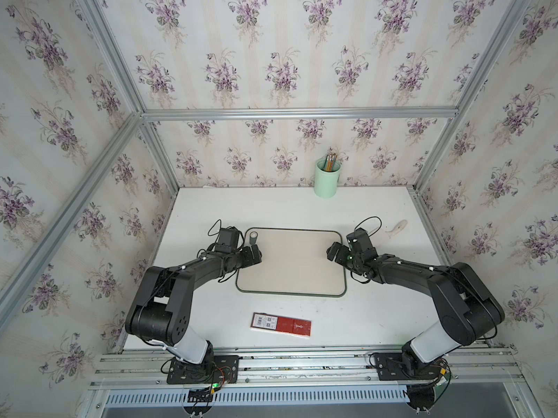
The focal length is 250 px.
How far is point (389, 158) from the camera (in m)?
1.17
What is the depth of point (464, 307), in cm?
46.0
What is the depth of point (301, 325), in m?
0.82
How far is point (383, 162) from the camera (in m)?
1.19
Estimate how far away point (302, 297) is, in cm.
88.7
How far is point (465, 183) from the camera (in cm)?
99.0
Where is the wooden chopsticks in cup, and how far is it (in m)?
(330, 159), 1.107 m
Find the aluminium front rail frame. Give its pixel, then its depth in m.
(354, 375), 0.738 m
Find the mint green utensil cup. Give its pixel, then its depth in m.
(326, 182), 1.140 m
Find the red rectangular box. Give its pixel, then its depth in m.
(293, 325), 0.812 m
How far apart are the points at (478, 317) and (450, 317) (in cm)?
4.4
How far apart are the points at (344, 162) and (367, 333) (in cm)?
71.9
